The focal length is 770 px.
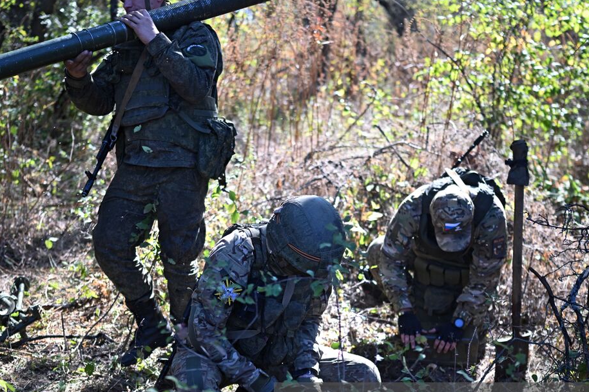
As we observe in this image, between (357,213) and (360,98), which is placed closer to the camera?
(357,213)

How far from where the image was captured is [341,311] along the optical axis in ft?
15.7

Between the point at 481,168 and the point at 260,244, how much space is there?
350cm

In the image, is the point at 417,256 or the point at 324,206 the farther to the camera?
the point at 417,256

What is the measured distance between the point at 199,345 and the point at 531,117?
180 inches

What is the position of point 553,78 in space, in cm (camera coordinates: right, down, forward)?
(226, -102, 679)

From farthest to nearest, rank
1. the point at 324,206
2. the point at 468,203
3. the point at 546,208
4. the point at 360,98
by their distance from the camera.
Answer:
the point at 360,98 > the point at 546,208 > the point at 468,203 > the point at 324,206

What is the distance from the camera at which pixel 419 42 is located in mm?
8398

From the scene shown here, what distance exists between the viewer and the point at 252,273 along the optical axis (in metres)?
3.37

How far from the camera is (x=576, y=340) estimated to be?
3729 millimetres

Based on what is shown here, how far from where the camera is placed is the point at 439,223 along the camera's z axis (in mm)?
4341

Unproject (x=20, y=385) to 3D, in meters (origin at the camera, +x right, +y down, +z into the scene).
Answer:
(-1.42, 0.98, 3.91)

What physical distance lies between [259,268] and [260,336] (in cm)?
31

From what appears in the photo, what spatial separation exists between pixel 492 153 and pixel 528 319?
1.97 m

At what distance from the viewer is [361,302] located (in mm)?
5349

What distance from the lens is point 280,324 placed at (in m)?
3.43

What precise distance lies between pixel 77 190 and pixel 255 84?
2048mm

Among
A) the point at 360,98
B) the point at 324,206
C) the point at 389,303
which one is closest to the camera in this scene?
the point at 324,206

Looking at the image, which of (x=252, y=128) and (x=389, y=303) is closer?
(x=389, y=303)

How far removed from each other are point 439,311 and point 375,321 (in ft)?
1.55

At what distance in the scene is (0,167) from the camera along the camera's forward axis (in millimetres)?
6108

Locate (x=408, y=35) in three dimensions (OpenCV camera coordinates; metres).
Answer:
(1.18, -1.66, 7.99)

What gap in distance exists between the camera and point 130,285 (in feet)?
13.3
